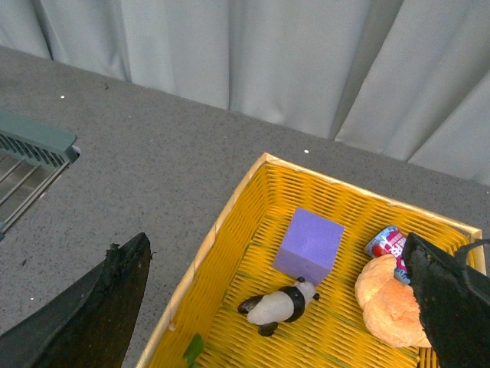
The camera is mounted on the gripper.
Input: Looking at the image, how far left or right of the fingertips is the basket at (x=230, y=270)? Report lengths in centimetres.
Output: Roughly 2.6cm left.
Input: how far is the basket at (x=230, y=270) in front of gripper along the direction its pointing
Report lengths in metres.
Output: 0.185m from the fingertips.
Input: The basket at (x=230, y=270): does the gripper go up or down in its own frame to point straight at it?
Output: It's down.
